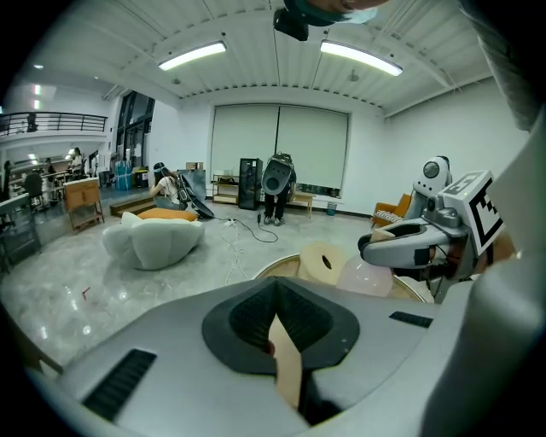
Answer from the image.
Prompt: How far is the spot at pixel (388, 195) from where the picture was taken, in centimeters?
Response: about 267.9 cm

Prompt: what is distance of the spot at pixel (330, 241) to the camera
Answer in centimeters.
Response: about 162.3 cm

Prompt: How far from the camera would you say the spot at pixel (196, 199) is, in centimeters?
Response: about 192.6 cm

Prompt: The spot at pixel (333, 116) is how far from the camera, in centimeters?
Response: about 255.3 cm

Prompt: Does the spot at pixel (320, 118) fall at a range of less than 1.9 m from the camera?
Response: no

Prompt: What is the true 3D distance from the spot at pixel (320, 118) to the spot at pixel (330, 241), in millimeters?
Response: about 2954 mm

